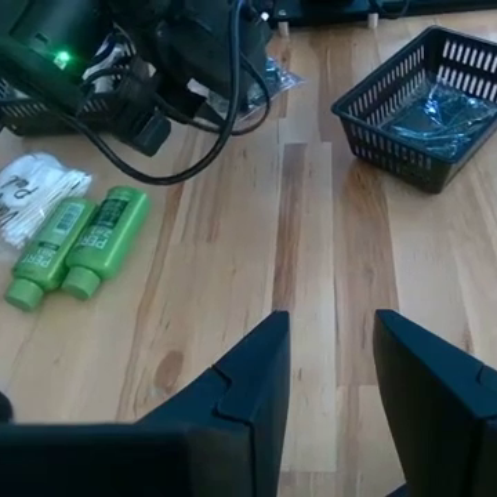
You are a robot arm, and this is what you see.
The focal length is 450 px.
Picture this frame reflected across its vertical center line. On which side of the white packet at pixel (0, 221), right or left, does the green bottle at pixel (95, 257) land?

left

Suppose the green bottle at pixel (95, 257) and the white packet at pixel (0, 221) trade spots. Would the green bottle at pixel (95, 257) then be the one farther right in the image?

no

